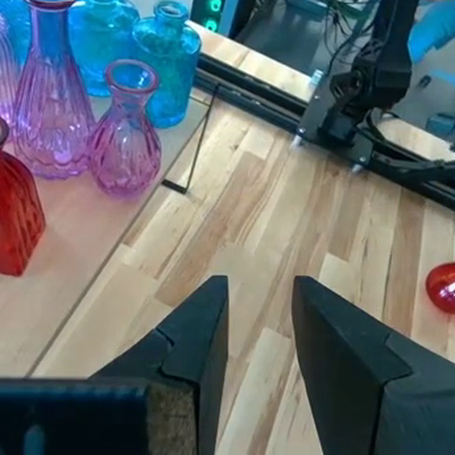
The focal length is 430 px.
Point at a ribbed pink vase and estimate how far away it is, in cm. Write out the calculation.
Pixel: (125, 158)
Edge pixels: (126, 60), (126, 197)
Size in the image = 197 − 60 = 137 px
True size ≈ 10.8 cm
Depth = focal length × true size / size in the image = 430 × 10.8 / 137 = 33.9 cm
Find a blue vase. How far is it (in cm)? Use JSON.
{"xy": [166, 41], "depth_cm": 36.9}
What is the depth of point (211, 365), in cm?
7.0
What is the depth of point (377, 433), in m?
0.06
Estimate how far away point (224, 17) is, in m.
2.05
